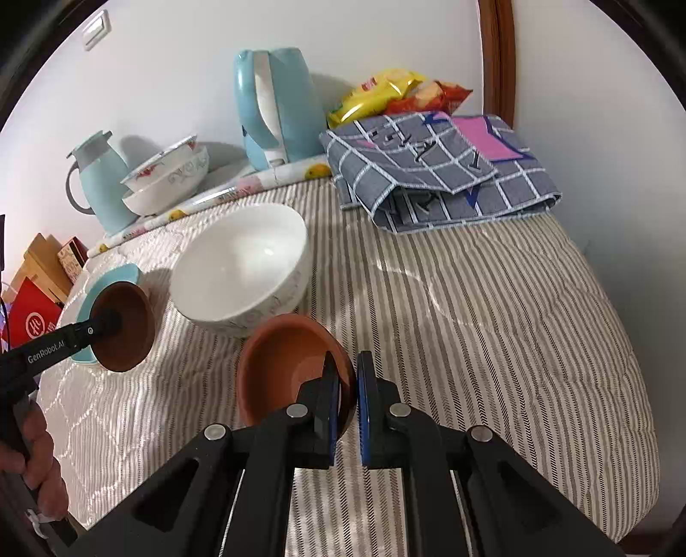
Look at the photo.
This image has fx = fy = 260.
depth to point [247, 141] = 35cm
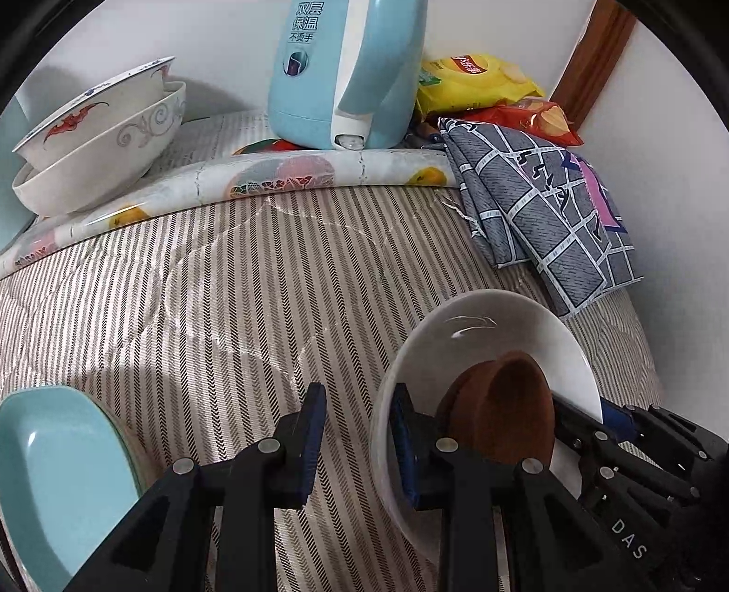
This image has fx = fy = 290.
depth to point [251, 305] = 16cm
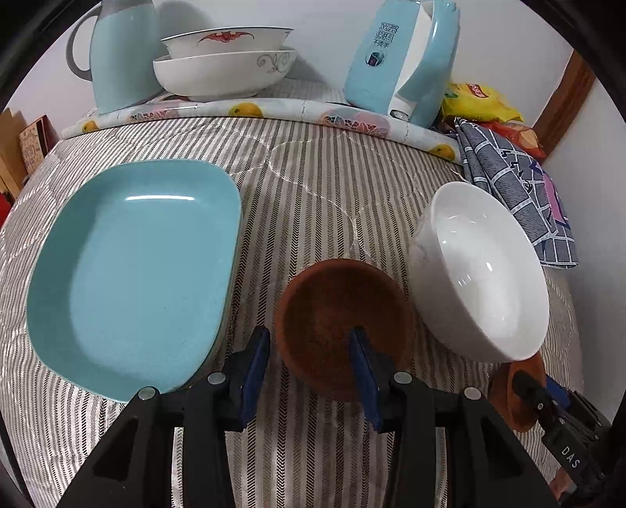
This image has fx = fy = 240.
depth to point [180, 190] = 14cm
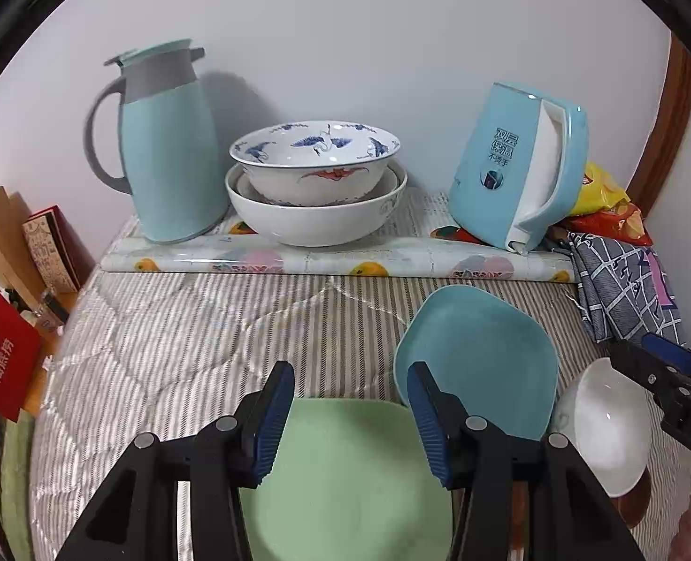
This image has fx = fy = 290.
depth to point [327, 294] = 28cm
